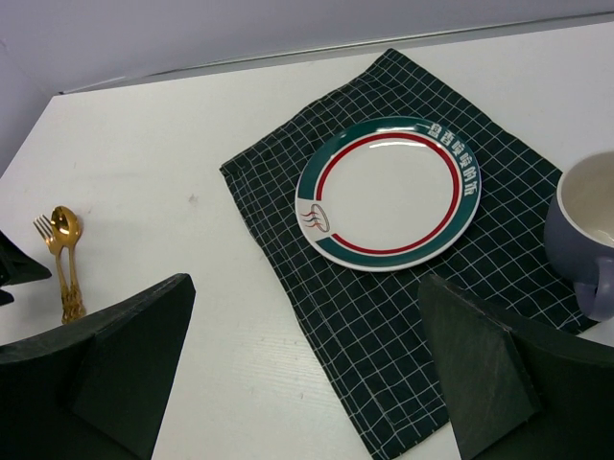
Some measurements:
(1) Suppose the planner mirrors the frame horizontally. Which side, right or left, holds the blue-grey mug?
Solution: left
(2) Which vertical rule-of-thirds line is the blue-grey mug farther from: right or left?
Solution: left
